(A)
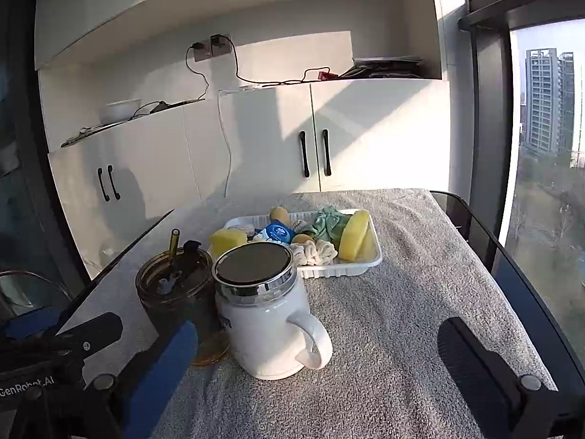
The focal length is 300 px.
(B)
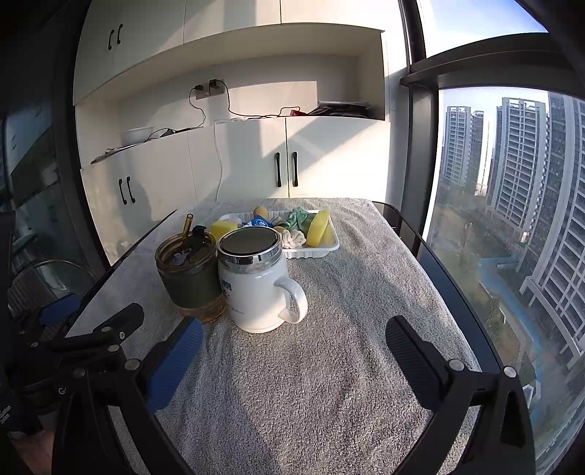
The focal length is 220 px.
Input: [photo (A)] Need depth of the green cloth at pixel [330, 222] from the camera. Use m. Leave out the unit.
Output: 0.474
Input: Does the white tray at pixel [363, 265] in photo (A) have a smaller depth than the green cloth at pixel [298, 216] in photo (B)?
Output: Yes.
